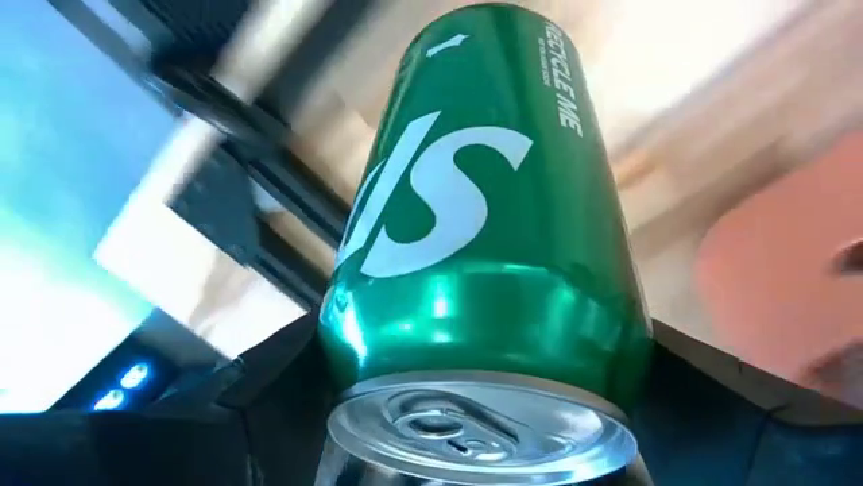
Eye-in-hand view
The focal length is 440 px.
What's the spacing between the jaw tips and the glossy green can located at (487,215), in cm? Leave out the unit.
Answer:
4.3
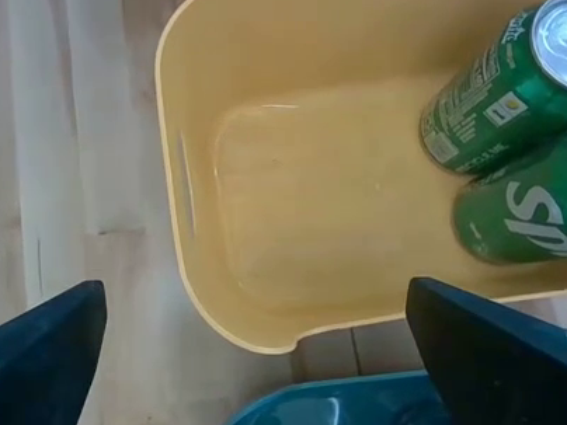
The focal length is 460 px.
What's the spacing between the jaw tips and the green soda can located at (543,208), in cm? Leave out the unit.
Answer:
18.8
